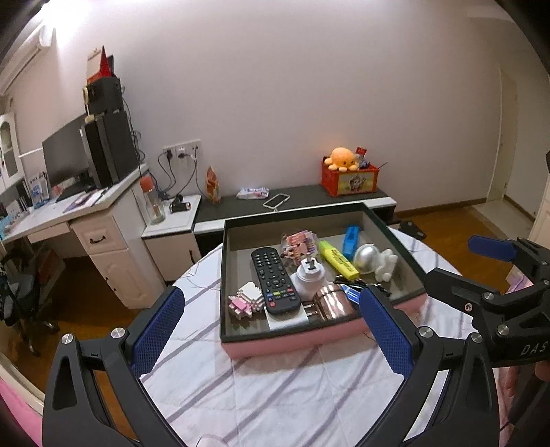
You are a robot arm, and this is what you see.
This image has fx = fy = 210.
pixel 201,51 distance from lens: 837 millimeters.
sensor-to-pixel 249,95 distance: 1033 millimeters.
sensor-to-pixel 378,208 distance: 1120 millimeters.
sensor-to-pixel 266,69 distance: 957 millimeters.
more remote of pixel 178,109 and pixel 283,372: Pixel 178,109.
